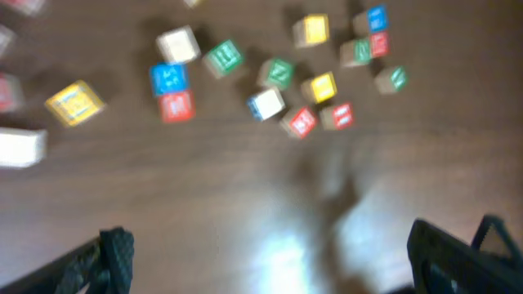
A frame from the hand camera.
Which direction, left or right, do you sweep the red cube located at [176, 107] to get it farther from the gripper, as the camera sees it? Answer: Left
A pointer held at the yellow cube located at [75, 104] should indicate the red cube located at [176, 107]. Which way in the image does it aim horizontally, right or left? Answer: Right
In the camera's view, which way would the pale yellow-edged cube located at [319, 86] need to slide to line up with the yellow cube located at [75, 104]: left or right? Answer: Left
